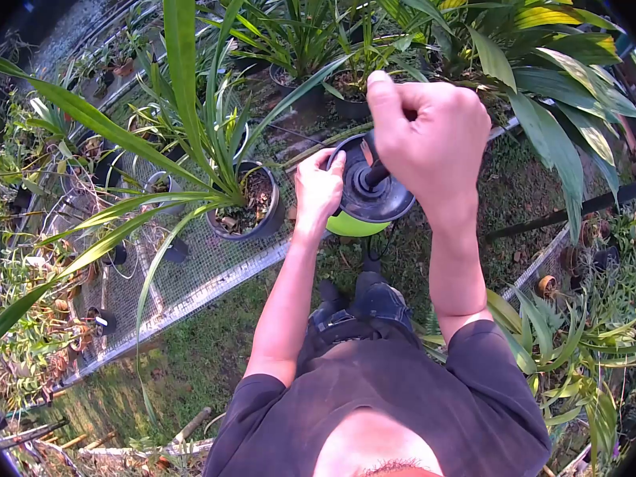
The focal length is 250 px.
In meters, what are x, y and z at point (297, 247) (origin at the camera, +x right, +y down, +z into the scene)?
(-0.028, 0.013, 0.346)

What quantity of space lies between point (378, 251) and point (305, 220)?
1.091m

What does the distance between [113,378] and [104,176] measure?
71.74 inches

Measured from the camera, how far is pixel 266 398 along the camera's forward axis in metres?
0.261

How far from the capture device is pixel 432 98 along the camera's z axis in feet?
0.400

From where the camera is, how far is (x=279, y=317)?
35.5cm

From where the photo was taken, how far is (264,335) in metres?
0.367

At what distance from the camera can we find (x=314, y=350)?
19.33 inches

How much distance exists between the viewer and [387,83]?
134mm

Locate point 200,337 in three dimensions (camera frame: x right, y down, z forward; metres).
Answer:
(-0.779, 0.652, 1.395)

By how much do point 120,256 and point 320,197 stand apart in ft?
3.011

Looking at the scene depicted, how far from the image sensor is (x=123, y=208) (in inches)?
8.61

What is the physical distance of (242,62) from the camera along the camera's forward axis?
0.809m

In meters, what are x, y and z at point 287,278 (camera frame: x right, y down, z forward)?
(-0.044, 0.059, 0.352)

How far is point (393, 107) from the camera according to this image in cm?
13.2

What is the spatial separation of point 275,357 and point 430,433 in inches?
10.53

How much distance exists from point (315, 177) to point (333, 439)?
0.326 m
